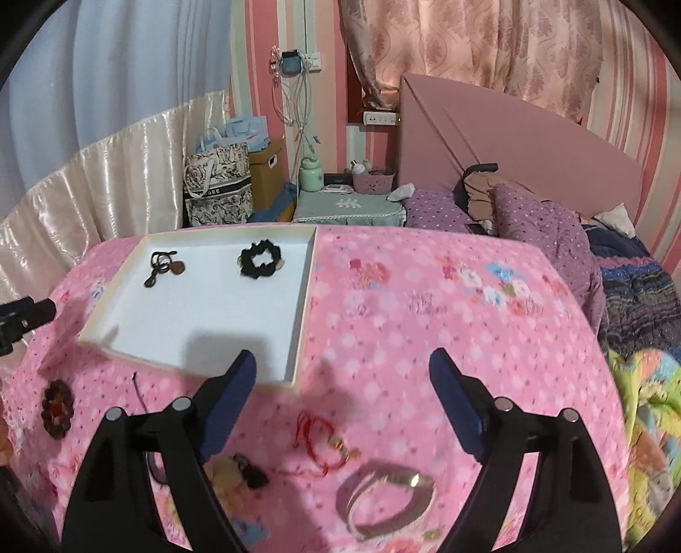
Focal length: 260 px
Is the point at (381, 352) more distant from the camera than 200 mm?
Yes
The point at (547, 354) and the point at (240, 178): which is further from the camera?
The more distant is the point at (240, 178).
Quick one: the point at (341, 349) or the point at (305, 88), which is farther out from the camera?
I think the point at (305, 88).
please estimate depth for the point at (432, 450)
About 190 mm.
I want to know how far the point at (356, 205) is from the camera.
The point at (356, 205) sits about 1105 mm away.
